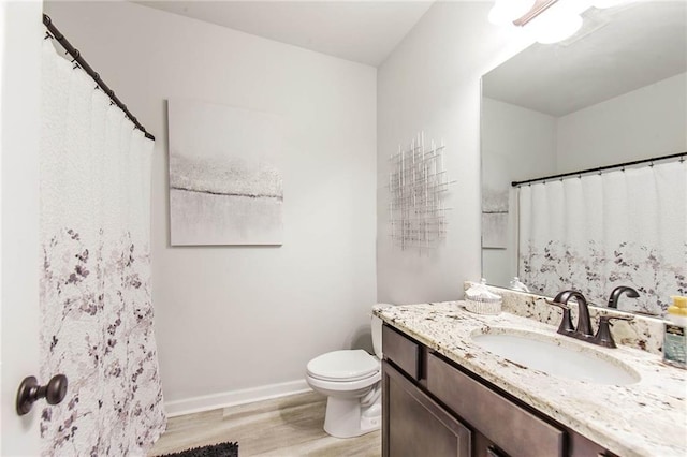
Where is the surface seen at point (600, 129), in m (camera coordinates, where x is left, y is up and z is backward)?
(-0.91, 0.35, -1.01)

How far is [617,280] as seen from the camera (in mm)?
943

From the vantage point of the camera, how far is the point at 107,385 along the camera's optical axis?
1.22 metres

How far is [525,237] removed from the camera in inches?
49.8

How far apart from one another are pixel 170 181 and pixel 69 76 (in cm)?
100

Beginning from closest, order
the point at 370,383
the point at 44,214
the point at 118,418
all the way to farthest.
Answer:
1. the point at 44,214
2. the point at 118,418
3. the point at 370,383

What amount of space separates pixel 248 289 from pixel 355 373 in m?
0.98

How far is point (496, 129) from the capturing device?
1.39 metres

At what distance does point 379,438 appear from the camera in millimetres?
1699

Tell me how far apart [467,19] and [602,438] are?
70.8 inches

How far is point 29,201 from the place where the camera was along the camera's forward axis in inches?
20.0

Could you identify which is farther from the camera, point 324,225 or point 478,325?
point 324,225

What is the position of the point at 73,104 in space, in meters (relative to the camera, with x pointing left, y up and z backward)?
(0.94, 0.43, -0.99)

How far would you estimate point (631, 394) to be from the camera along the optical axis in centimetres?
60

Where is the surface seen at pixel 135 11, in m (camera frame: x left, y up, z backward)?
(1.34, 1.40, -1.83)

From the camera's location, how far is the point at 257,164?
2090 millimetres

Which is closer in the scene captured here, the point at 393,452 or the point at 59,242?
the point at 59,242

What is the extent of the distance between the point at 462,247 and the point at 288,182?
133cm

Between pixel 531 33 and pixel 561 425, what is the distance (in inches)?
56.1

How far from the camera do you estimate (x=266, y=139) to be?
2111 millimetres

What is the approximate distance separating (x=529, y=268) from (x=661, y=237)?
44 cm

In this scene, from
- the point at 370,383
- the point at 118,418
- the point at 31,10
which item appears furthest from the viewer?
the point at 370,383

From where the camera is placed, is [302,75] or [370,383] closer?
[370,383]
